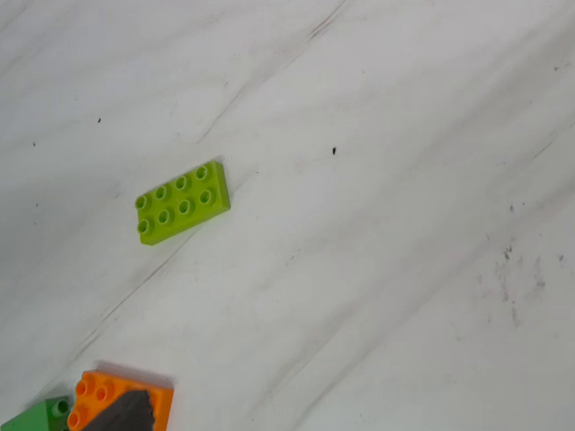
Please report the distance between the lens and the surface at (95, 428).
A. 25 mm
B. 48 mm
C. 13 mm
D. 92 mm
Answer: D
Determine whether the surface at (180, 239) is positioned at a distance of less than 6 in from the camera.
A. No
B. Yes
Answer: A
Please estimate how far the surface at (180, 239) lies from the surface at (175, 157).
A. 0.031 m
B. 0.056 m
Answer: B
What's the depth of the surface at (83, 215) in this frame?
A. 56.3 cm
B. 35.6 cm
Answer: B
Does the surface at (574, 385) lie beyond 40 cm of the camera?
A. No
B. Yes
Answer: A
